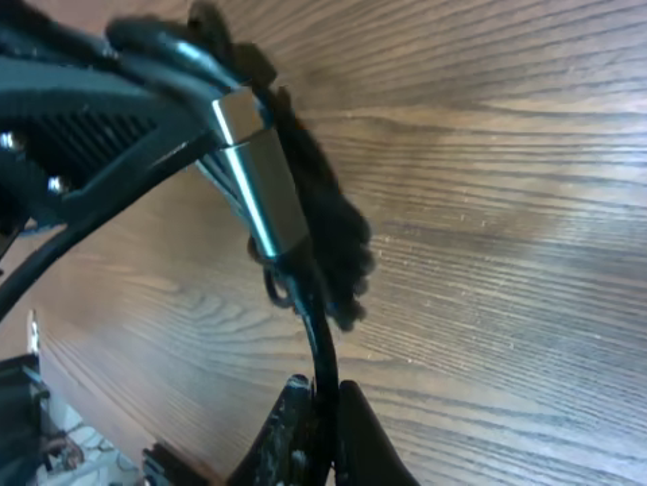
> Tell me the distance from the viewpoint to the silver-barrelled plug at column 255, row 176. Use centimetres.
8.8 centimetres
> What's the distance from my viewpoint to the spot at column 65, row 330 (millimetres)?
692 millimetres
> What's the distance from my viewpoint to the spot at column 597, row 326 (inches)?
8.3 inches
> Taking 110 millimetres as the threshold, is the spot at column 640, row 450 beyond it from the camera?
Yep
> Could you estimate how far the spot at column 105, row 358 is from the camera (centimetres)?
60.2 centimetres
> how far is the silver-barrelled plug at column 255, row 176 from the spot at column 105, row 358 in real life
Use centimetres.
61.2 centimetres
